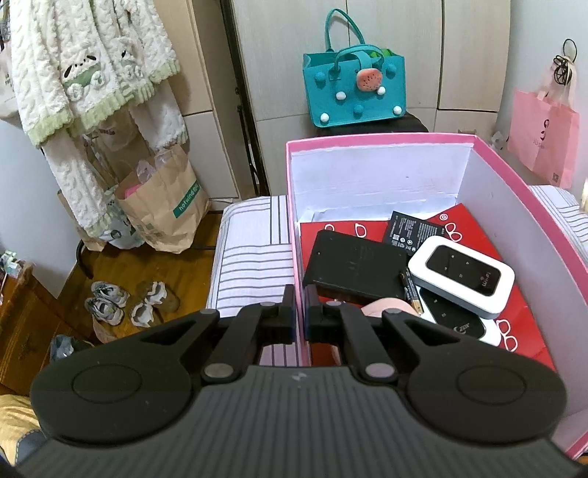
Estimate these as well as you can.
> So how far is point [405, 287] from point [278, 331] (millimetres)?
148
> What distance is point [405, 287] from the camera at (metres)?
0.210
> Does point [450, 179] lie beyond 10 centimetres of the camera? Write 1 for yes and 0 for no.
1
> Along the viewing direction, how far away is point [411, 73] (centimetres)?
80.6
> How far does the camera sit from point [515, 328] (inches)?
6.5
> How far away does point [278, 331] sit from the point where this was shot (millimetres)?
98
